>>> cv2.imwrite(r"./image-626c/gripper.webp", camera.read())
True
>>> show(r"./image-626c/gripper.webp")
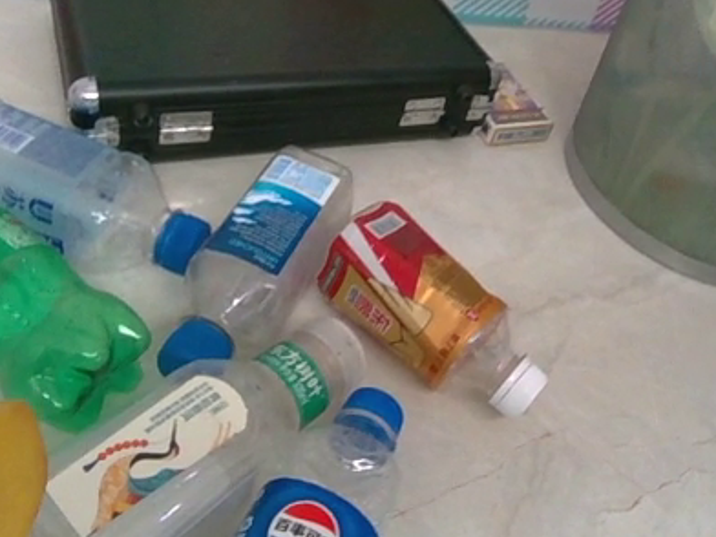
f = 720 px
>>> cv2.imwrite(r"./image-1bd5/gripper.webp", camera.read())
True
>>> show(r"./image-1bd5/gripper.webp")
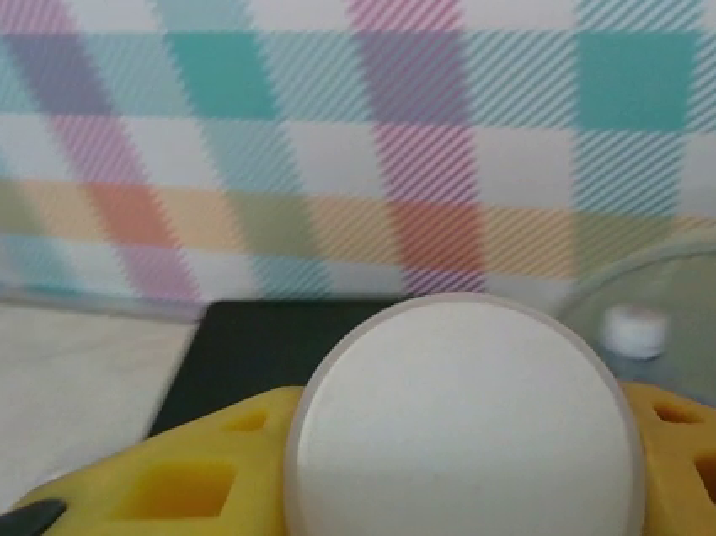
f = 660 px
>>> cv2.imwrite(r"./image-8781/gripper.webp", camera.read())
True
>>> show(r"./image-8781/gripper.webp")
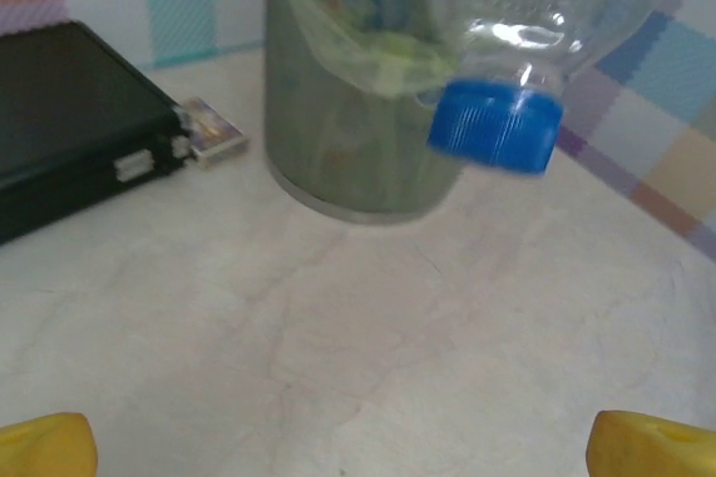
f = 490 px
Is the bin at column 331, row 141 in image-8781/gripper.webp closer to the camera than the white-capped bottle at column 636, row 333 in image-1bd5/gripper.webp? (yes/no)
no
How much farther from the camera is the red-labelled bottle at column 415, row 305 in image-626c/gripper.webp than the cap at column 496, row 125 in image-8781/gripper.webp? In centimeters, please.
24.4 cm
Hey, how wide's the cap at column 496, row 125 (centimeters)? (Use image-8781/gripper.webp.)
2.2 cm
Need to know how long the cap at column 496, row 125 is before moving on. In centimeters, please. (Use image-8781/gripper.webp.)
3.2 cm
